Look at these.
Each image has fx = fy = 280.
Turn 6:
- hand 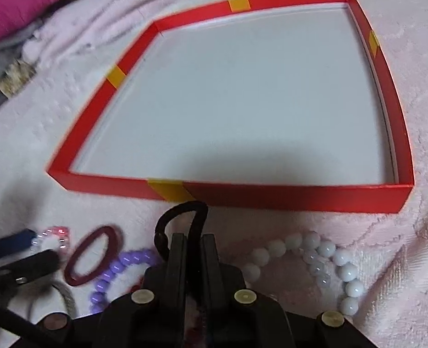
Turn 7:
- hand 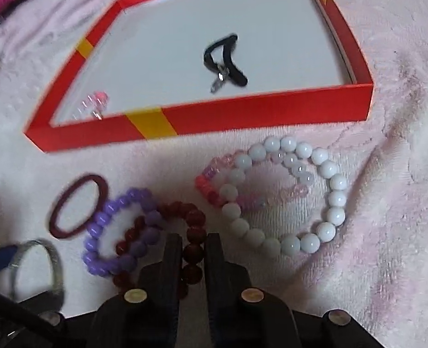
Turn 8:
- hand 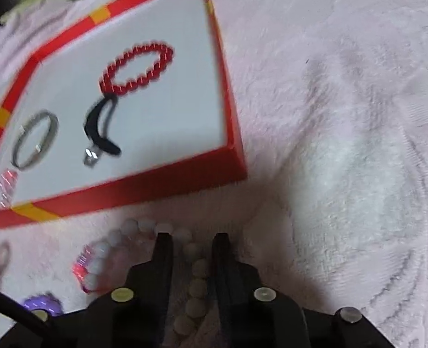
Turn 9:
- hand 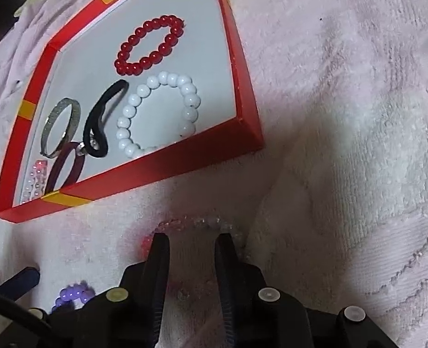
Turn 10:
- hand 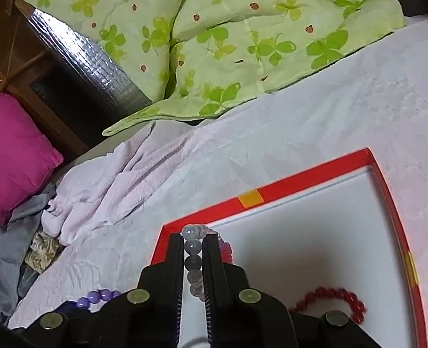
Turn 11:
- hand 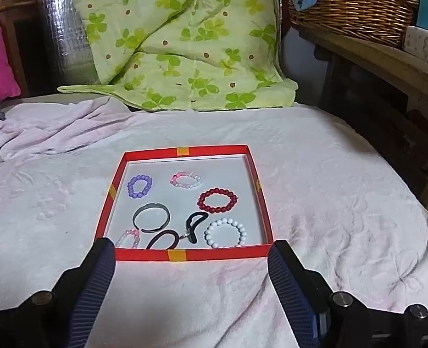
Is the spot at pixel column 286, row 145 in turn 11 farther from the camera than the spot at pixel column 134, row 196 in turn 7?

yes

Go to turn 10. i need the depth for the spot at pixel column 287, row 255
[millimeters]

250 millimeters

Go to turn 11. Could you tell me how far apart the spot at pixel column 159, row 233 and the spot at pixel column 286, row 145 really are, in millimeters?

382 millimeters

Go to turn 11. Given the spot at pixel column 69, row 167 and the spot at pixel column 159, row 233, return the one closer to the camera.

the spot at pixel column 159, row 233

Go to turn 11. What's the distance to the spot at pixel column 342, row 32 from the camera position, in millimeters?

679 millimeters

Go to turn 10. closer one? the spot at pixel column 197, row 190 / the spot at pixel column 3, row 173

the spot at pixel column 197, row 190

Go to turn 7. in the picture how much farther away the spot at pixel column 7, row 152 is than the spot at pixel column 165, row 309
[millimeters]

185 millimeters

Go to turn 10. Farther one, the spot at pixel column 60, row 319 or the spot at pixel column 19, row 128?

the spot at pixel column 19, row 128

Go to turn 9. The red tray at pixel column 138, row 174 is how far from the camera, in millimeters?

151 millimeters

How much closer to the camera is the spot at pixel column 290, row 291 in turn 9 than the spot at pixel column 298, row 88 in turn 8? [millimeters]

60 millimeters

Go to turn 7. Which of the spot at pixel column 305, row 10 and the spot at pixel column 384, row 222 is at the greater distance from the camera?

the spot at pixel column 305, row 10

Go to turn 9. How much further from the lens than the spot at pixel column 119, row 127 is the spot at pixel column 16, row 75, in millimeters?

310 millimeters

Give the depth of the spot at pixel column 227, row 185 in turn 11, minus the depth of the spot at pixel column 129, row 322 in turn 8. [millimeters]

461 millimeters

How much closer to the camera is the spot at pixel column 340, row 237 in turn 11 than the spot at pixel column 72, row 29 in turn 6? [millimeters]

99 millimeters

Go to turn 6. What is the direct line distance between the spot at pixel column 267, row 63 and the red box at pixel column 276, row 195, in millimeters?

145 millimeters

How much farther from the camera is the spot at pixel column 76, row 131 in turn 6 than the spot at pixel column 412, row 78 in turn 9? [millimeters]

135 millimeters

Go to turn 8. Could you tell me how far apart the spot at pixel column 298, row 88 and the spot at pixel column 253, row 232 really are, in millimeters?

96 millimeters

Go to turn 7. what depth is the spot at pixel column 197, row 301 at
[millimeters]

130 millimeters

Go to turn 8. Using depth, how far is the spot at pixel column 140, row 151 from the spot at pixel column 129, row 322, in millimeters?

119 millimeters

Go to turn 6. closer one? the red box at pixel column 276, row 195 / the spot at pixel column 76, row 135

the red box at pixel column 276, row 195

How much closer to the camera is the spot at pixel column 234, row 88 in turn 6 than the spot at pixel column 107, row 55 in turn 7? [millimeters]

55 millimeters

